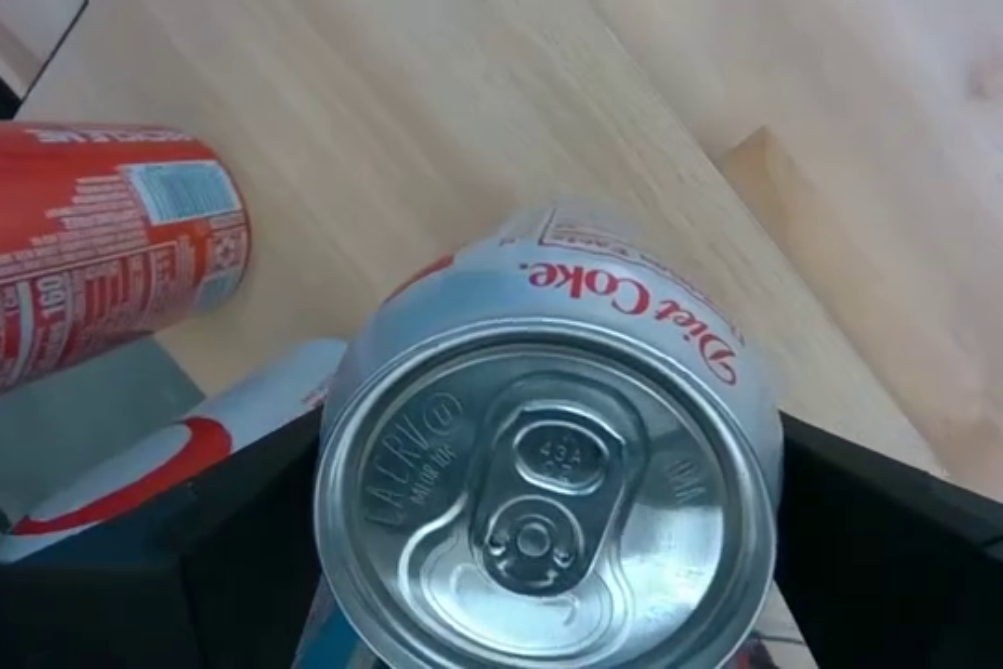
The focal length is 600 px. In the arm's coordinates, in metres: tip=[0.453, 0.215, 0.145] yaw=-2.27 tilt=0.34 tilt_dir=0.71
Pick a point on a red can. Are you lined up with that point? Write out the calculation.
Red can: at (67, 223)
Where the gripper would land: (547, 437)
Offset right in the image: about -0.117 m
Offset up in the image: about 0.034 m
Image right, in the arm's axes = (cos(yaw), sin(yaw)) = (cos(-2.27), sin(-2.27)) = (-0.644, -0.765)
Image up, in the arm's axes = (-sin(yaw), cos(yaw)) = (0.765, -0.644)
Move = offset right * image right + offset up * image up = -0.117 * (-0.644, -0.765) + 0.034 * (0.765, -0.644) = (0.101, 0.068) m
Target = tip + move = (0.453, 0.215) + (0.101, 0.068) = (0.554, 0.283) m
Distance to move = sqrt(0.101^2 + 0.068^2) = 0.122 m
Lined up (within 0.02 m)? 0.122 >= 0.02, so no
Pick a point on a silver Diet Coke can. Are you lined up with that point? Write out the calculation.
Silver Diet Coke can: at (552, 487)
Where the gripper would land: (547, 437)
Offset right in the image: about 0.008 m
Offset up in the image: about 0.009 m (as if seen from straight overhead; perspective puts the point's pixel below the landing spot)
Image right, in the arm's axes = (cos(yaw), sin(yaw)) = (cos(-2.27), sin(-2.27)) = (-0.644, -0.765)
Image up, in the arm's axes = (-sin(yaw), cos(yaw)) = (0.765, -0.644)
Move = offset right * image right + offset up * image up = 0.008 * (-0.644, -0.765) + 0.009 * (0.765, -0.644) = (0.002, -0.012) m
Target = tip + move = (0.453, 0.215) + (0.002, -0.012) = (0.455, 0.203) m
Distance to move = sqrt(0.002^2 + (-0.012)^2) = 0.012 m
Lined up (within 0.02 m)? 0.012 < 0.02, so yes
